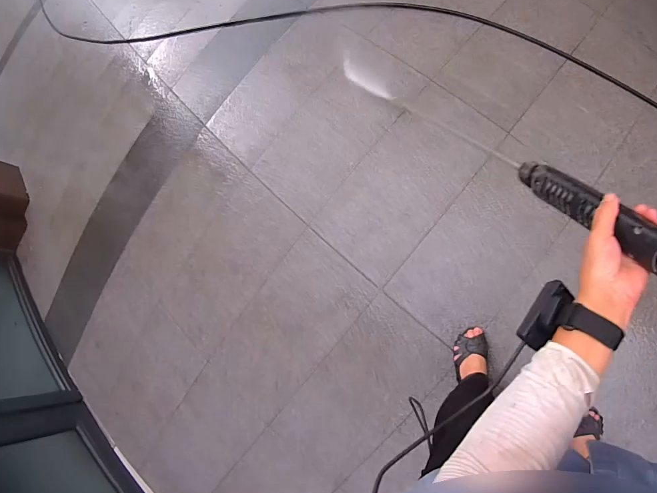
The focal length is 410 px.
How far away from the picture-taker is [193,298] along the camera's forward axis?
4.747 ft

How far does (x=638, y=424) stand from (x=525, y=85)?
3.764 feet

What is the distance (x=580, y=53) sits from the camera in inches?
41.30

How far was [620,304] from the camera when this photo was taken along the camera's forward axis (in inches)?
11.74

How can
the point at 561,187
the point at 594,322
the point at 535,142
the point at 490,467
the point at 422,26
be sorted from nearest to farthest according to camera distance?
the point at 490,467, the point at 594,322, the point at 561,187, the point at 535,142, the point at 422,26

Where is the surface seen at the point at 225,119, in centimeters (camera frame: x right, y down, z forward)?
(-40.9, -47.0, 148.6)

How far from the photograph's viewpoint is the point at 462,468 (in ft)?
0.924

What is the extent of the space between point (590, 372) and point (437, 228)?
35.61 inches

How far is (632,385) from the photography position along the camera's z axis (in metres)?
0.923

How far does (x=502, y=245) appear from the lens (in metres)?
1.094

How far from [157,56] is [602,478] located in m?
2.125

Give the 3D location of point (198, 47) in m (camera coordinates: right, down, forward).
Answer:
(-0.613, -0.841, 1.601)

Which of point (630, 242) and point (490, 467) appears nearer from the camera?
point (490, 467)

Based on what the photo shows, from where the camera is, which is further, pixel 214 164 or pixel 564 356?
pixel 214 164

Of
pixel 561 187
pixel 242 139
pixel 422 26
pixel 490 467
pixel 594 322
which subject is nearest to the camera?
pixel 490 467

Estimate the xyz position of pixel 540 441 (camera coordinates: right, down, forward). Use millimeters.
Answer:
(159, 161, 270)

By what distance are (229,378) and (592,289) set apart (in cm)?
128.4

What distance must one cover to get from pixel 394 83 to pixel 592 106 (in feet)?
2.141

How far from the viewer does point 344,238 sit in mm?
1253

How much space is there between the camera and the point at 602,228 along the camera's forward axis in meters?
0.329

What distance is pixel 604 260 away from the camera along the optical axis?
31.2cm

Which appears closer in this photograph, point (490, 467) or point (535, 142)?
point (490, 467)

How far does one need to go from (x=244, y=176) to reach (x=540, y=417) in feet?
4.199
